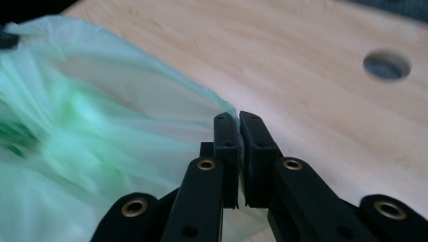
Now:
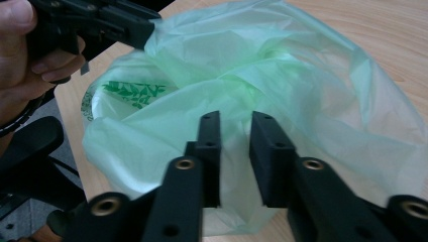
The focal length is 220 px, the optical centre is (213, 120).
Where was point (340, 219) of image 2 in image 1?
on the gripper
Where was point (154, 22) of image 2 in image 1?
moved
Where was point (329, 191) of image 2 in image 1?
on the gripper
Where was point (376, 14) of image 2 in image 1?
[287, 28]
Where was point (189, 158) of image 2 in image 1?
on the gripper
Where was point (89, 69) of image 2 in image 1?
out of view
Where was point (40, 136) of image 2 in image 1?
out of view
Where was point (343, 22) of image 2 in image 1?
[257, 36]
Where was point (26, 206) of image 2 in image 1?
out of view
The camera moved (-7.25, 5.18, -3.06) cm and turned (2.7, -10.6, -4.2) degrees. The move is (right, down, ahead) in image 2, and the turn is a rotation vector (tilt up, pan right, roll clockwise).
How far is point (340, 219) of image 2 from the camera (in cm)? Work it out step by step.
Match in image 1: it moves with the camera, so can't triangulate
Estimated depth ~ 5.0 cm
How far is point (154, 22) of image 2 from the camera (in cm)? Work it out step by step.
Match in image 1: it moved, so can't triangulate
Estimated depth ~ 17.9 cm
